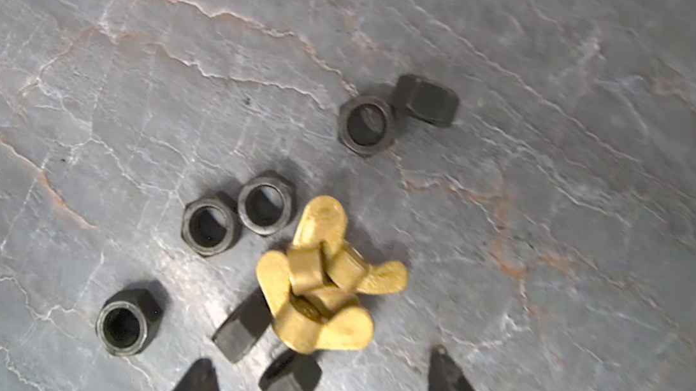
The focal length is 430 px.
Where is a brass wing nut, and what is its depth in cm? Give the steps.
Position in the image: (313, 279)
Opposite edges: (281, 339), (356, 252)
Apparent size = sqrt((356 - 281)^2 + (339 - 252)^2) = 115 px
Actual size ≈ 3.9 cm
Distance from the camera = focal length * actual size / apparent size = 430 * 3.9 / 115 = 14.6 cm
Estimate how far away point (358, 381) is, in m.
0.170
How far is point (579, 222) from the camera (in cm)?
16.2
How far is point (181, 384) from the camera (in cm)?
8.4
